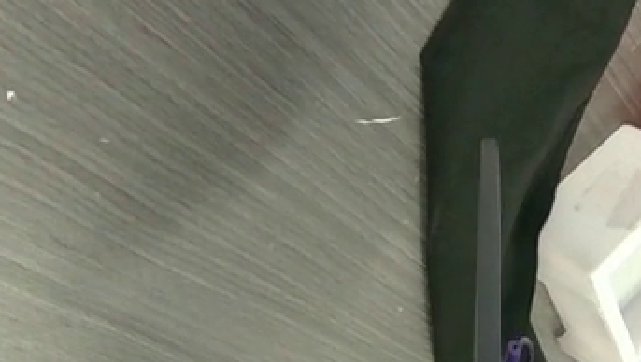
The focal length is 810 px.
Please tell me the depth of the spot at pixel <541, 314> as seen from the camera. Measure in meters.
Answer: 0.522 meters
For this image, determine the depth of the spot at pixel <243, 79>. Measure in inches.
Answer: 14.5 inches
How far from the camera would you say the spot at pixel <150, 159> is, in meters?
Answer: 0.361 meters
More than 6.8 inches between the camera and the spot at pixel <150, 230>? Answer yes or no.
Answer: Yes
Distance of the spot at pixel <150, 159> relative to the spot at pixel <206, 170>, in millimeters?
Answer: 24 millimeters
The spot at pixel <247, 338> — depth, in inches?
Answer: 16.3 inches
